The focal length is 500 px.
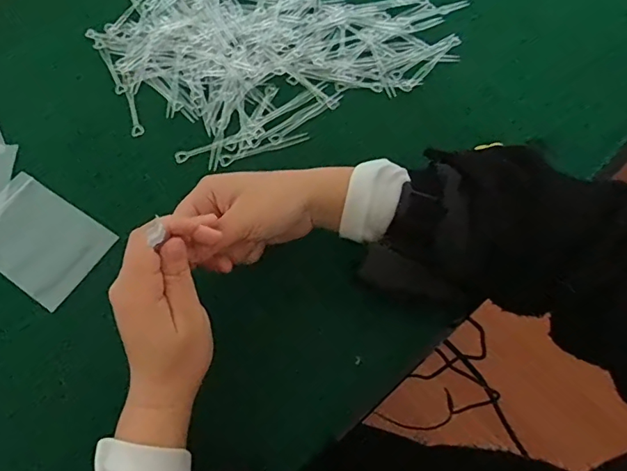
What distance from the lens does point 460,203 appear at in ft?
1.160

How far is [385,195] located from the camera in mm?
362

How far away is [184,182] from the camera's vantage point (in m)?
0.442

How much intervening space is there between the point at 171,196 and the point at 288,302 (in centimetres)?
17.7

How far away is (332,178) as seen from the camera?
366 mm

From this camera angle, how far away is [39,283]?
1.282 feet

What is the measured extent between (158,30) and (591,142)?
2.280 feet

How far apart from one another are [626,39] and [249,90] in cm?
51.3

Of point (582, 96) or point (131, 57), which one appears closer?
point (131, 57)

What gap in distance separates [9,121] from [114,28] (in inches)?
5.94

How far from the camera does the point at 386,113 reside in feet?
1.584

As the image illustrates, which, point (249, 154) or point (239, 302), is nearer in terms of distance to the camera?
point (249, 154)

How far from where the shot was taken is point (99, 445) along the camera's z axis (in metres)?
0.310

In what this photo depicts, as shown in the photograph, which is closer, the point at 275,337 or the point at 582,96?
the point at 275,337

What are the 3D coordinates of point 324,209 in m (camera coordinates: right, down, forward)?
(0.006, -0.019, 0.367)

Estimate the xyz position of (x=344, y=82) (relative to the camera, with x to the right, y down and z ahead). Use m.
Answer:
(0.029, -0.152, 0.492)

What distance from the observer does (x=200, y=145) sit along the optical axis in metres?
0.456

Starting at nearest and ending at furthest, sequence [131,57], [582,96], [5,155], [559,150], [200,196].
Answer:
[200,196] < [5,155] < [131,57] < [582,96] < [559,150]

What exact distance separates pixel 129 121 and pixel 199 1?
0.168 meters

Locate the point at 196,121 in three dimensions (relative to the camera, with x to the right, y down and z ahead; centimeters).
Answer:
(-11.5, -11.0, 46.7)

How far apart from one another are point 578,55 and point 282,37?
484 millimetres

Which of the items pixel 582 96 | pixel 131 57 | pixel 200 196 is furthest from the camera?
pixel 582 96

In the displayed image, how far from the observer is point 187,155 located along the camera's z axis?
452 mm
